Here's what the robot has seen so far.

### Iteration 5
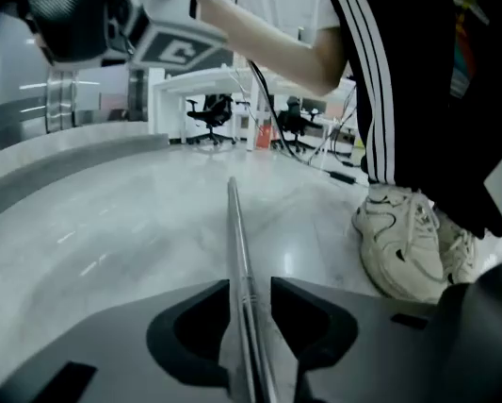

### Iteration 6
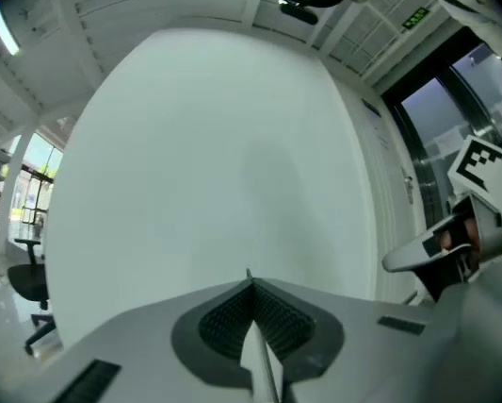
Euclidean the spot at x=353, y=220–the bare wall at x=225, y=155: 61 cm
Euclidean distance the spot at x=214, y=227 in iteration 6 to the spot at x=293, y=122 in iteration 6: 55 cm
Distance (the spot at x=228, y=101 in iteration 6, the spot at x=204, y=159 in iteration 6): 29 cm
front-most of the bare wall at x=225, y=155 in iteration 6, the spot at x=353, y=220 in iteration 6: The bare wall at x=225, y=155 in iteration 6
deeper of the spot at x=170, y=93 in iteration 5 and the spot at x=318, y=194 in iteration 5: The spot at x=170, y=93 in iteration 5
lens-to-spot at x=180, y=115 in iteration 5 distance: 188 cm
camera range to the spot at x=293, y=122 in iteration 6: 58 cm
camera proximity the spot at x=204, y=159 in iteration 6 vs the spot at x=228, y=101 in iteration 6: The spot at x=204, y=159 in iteration 6
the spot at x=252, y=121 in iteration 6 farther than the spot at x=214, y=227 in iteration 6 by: 12 cm
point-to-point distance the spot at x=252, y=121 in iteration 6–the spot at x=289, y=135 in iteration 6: 16 cm
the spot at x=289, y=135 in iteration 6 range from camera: 56 cm
